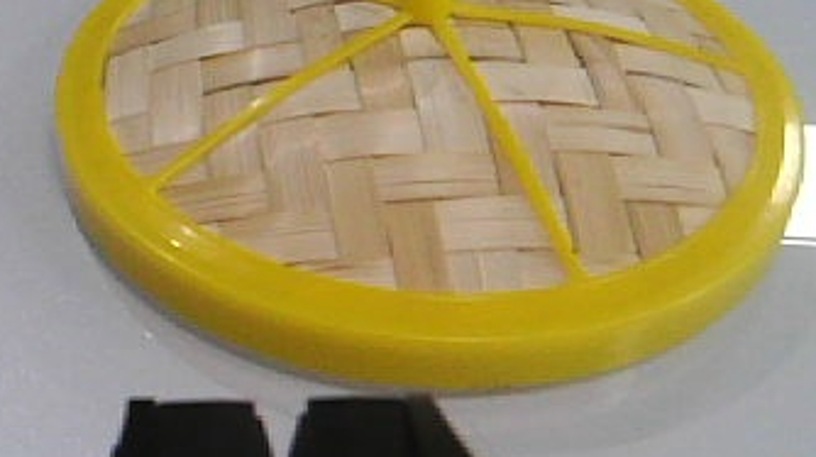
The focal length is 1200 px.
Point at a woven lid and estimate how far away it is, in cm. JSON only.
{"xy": [426, 135], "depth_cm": 32.2}
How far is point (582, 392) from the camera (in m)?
0.296
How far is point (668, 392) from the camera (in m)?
0.296
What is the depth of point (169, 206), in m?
0.317
